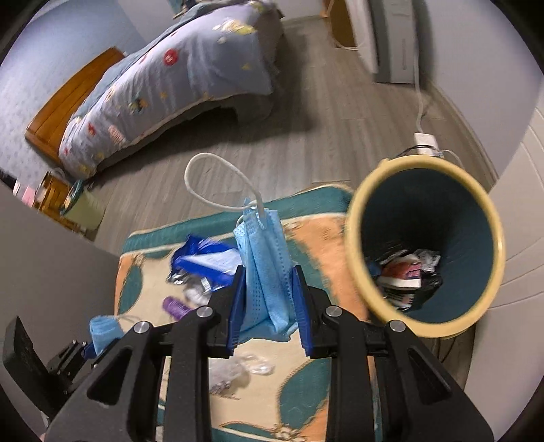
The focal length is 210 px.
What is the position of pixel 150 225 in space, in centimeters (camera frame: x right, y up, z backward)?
(-51.3, -1.1, -79.9)

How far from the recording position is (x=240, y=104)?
0.770 metres

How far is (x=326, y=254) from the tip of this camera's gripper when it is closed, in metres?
0.157

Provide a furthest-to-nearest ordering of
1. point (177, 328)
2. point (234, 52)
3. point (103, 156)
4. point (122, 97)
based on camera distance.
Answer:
point (103, 156) > point (122, 97) > point (234, 52) > point (177, 328)

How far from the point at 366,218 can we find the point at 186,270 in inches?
10.71

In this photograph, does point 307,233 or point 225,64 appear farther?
point 225,64

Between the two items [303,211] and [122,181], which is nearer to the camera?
[303,211]

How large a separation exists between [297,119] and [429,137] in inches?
20.38

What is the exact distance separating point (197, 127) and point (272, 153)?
56.5 cm

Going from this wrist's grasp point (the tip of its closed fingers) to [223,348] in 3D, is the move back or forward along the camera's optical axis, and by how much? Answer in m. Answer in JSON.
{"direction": "back", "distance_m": 0.068}

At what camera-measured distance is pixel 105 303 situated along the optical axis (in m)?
0.448

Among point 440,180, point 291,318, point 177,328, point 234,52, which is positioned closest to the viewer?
point 177,328

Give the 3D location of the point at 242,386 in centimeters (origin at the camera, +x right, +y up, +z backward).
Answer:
(-3.8, -23.1, -22.7)

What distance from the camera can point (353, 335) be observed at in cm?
6.1

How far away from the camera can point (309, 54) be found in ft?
3.584

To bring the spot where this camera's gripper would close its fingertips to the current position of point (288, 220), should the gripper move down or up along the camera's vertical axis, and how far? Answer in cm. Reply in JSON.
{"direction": "up", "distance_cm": 4.0}

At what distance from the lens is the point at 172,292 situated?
1.105ft

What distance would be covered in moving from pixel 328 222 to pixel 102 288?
629 mm

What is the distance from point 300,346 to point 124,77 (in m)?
1.310

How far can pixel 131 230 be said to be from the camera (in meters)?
0.843

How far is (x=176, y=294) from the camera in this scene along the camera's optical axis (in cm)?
33.2

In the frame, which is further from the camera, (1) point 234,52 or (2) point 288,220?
(1) point 234,52

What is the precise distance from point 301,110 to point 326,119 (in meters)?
0.135

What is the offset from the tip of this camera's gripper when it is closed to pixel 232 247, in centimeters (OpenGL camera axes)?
(-5.6, 0.0, -17.7)

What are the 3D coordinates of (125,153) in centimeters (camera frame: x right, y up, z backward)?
(-94.6, 45.6, -108.6)

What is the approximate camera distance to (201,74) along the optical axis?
59.4 cm

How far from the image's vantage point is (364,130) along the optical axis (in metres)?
0.644
